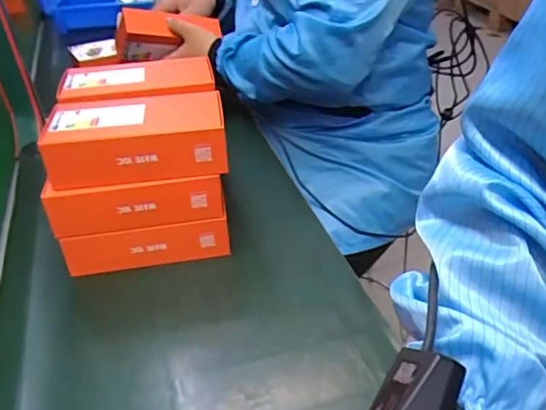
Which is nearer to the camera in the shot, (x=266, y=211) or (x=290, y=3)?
(x=266, y=211)

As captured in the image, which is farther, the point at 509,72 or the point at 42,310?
the point at 42,310

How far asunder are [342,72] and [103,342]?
1.603 feet

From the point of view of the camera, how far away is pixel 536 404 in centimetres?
25.3

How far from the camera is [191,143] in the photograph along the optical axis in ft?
1.78

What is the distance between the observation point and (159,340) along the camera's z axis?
52.9 cm

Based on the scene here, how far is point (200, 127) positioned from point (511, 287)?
0.38 m

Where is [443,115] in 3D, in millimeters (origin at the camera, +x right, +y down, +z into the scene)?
(333, -175, 1035)

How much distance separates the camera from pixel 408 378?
0.24 metres

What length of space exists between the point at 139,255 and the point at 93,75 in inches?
9.19

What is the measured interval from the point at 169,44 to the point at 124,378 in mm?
619

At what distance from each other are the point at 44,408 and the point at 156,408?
0.331 ft

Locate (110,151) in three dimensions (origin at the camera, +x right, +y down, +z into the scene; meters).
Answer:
(-0.165, -0.054, 0.537)

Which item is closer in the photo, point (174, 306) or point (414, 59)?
point (174, 306)

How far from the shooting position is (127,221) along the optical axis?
581mm

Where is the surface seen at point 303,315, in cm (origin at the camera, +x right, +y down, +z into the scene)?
(3.2, 11.5, 55.0)

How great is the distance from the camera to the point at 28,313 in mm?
560

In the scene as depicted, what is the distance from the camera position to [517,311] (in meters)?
0.27

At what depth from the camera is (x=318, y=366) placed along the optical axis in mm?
492

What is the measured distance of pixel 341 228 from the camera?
0.90 meters

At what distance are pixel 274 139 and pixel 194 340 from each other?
49.2cm

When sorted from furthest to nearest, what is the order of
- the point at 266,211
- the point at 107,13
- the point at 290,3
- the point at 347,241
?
the point at 107,13
the point at 347,241
the point at 290,3
the point at 266,211

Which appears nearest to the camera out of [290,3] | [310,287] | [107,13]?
[310,287]
